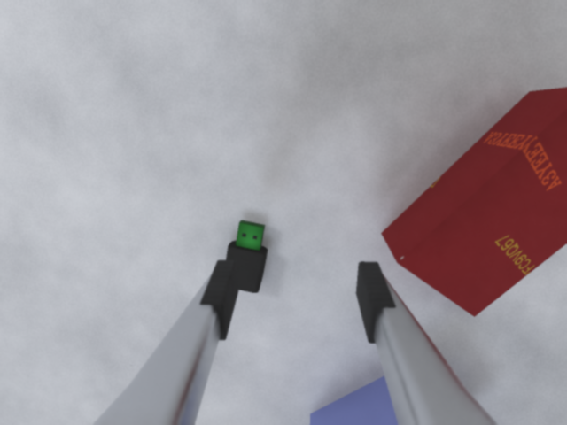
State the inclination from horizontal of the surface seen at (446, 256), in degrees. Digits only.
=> 29
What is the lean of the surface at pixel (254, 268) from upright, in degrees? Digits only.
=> 88
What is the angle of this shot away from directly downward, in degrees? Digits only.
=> 16
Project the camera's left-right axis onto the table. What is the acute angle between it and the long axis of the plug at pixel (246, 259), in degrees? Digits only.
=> 79
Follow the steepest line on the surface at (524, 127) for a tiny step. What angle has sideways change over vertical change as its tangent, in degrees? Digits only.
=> 0
